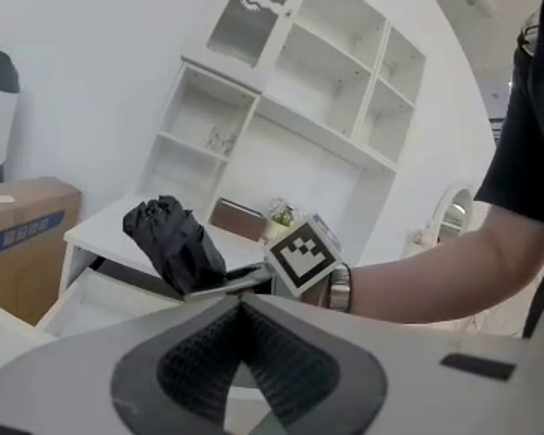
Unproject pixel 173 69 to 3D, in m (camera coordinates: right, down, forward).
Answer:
(-0.399, -0.610, 0.752)

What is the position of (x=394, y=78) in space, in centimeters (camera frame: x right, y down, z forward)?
(70.4, -72.7, 104.9)

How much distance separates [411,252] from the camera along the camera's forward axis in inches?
57.29

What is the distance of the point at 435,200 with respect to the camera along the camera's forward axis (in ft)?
4.844

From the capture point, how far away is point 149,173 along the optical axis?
77.0cm

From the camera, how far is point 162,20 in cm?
66.9

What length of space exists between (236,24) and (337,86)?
23.63 inches

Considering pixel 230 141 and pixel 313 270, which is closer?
pixel 313 270

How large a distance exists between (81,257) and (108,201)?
50.2cm

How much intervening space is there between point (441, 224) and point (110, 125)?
2114mm

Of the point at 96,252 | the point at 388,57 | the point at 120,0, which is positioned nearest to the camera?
the point at 96,252

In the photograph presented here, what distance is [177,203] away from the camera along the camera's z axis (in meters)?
0.289

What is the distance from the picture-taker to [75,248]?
1.192 feet

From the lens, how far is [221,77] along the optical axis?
0.638 metres

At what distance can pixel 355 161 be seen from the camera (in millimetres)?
1086

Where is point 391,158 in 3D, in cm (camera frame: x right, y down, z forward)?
(56.6, -25.9, 99.5)

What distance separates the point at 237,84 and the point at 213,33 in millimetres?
197

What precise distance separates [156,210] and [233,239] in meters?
0.548

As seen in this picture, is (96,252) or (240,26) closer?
(96,252)

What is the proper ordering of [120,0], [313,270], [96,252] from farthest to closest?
[120,0], [96,252], [313,270]

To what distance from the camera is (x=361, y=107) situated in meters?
0.839

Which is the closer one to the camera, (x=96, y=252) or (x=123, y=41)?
(x=96, y=252)

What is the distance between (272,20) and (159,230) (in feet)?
2.640
